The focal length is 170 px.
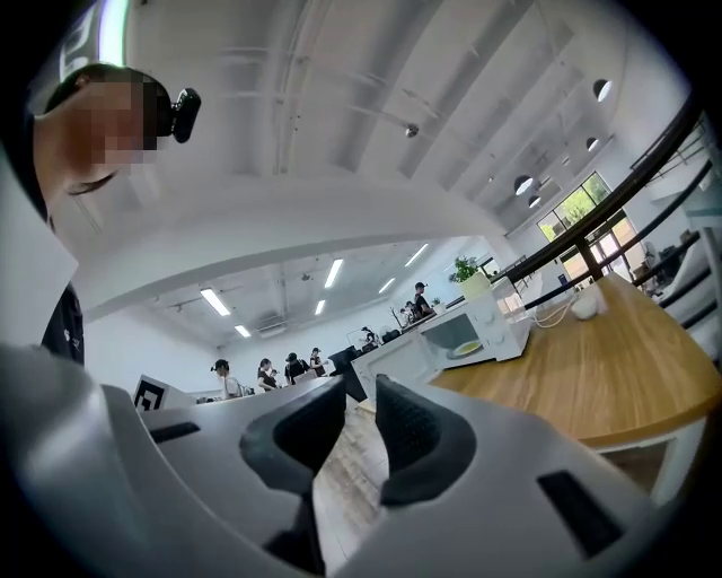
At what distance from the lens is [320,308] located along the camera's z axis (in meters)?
5.578

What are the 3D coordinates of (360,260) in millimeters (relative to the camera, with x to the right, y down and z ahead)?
(-21, -827, 4313)

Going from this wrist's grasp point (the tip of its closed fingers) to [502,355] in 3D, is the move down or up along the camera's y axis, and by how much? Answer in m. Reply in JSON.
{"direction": "down", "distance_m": 0.157}

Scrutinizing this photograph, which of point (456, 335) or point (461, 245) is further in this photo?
point (461, 245)

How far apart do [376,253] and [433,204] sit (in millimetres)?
1820

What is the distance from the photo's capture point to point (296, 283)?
4.275 metres

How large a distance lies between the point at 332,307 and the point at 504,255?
18.985 feet

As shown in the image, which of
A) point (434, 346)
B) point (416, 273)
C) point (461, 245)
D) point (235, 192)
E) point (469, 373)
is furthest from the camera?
point (416, 273)

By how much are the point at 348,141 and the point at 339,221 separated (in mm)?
1487

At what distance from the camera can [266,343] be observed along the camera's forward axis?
5145mm

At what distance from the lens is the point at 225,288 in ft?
10.429

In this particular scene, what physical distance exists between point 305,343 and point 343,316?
1674 mm

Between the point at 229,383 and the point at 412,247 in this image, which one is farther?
the point at 412,247

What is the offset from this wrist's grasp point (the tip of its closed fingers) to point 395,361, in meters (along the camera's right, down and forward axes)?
(0.161, 0.259, 0.622)

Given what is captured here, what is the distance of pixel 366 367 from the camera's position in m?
0.685

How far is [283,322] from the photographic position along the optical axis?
550.6 centimetres

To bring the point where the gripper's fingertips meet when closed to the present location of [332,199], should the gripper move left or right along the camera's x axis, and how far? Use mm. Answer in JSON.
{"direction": "left", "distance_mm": 370}

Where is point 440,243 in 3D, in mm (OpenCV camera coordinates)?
(2609, -1621, 5202)

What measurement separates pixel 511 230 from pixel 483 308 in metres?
6.556

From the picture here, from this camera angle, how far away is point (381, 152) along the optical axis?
2460 mm

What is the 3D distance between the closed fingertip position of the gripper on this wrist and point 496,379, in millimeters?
557

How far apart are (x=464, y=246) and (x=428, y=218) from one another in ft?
9.239

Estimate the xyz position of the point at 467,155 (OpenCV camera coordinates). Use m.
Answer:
(2.425, -3.134, 2.887)

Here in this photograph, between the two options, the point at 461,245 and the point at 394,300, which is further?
the point at 394,300

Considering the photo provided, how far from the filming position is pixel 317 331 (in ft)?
18.949

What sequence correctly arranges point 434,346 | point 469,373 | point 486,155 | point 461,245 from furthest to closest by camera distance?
point 461,245, point 486,155, point 434,346, point 469,373

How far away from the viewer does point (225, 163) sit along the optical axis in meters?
1.457
